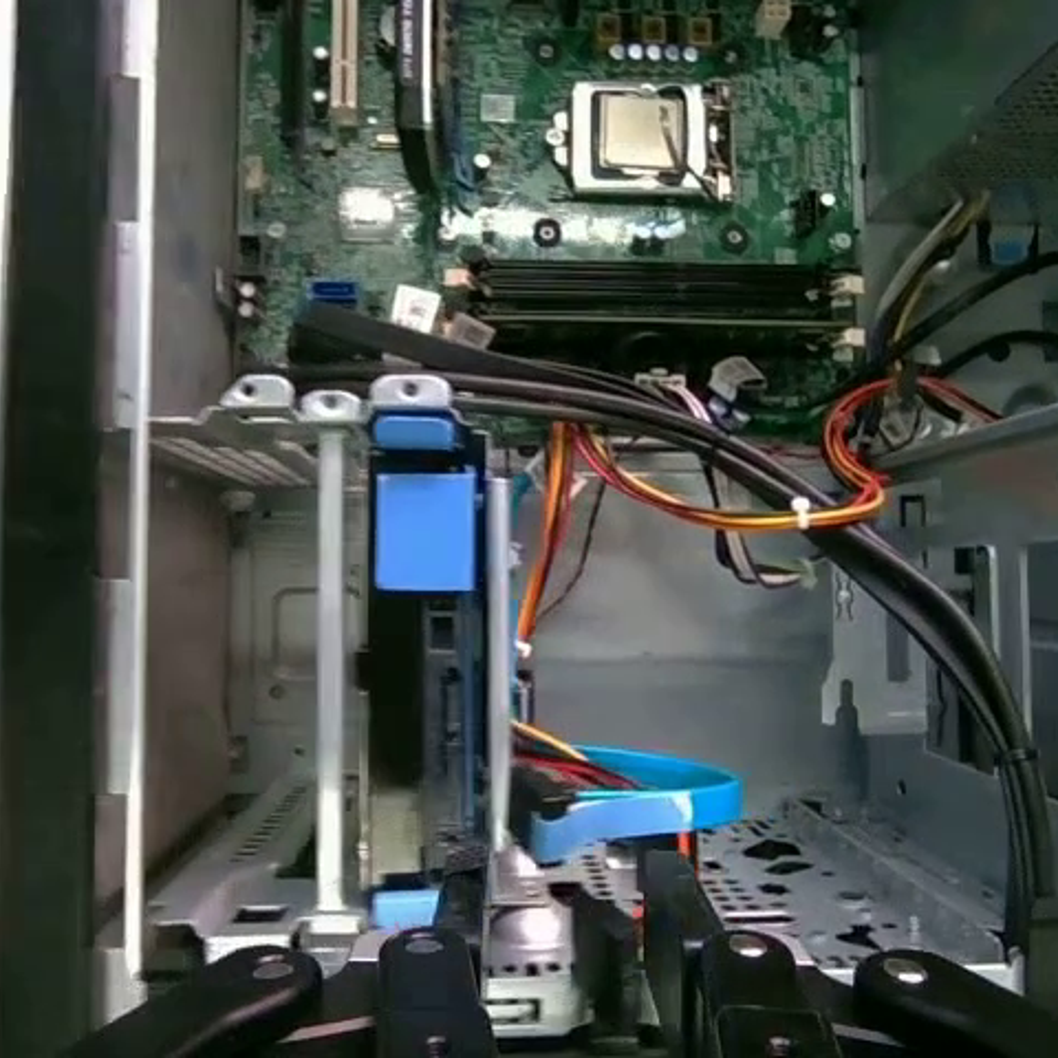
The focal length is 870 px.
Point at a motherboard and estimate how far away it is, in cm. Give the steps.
Location: (609, 186)
Opposite edges: (239, 208), (854, 208)
Apparent size = 854 - 239 = 615 px
Actual size ~ 24.5 cm
Distance from the camera = focal length * actual size / apparent size = 870 * 24.5 / 615 = 34.7 cm
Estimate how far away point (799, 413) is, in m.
0.34
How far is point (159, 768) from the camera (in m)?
0.25
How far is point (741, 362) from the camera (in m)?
0.32
